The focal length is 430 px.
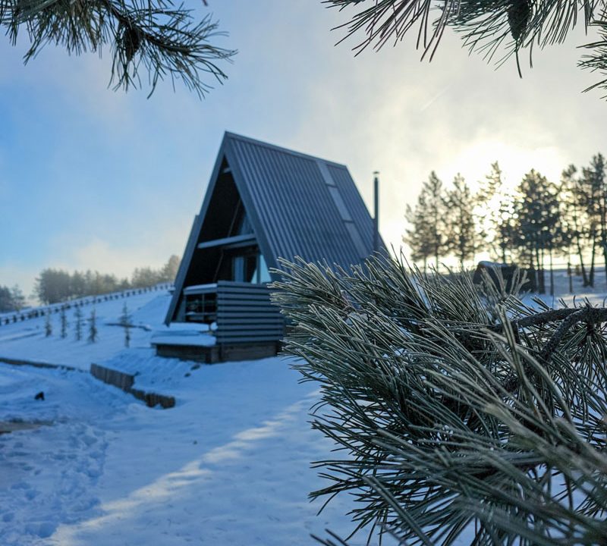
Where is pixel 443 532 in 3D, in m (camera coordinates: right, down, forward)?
(0.27, 0.50, 0.83)

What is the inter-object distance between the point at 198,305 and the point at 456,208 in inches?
1202

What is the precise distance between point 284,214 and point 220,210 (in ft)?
9.33

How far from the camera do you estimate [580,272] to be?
3975 cm

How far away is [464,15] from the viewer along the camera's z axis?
7.09 feet

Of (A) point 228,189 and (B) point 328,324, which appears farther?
(A) point 228,189

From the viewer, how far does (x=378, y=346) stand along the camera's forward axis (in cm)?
126

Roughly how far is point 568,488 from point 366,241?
15254 millimetres

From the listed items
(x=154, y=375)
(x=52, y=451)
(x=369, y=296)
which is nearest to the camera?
(x=369, y=296)

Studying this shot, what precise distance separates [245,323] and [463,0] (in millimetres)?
10886

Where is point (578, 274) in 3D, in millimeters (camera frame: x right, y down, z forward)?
(25122, 104, 39500)

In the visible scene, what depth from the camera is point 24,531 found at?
3510 millimetres

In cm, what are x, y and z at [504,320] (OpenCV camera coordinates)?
(37, 9, 80)

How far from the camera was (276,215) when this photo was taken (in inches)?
535

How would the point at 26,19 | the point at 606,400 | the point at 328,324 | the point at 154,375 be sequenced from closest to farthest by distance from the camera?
the point at 606,400
the point at 328,324
the point at 26,19
the point at 154,375

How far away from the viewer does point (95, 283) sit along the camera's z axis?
253 feet

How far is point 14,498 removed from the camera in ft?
13.6

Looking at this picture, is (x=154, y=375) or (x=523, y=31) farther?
(x=154, y=375)

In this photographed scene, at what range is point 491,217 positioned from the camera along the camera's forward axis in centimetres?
3938

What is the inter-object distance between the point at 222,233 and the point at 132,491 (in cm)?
1245

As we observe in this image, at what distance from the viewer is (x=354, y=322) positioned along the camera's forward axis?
4.49ft

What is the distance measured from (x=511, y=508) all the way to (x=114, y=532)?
3648mm
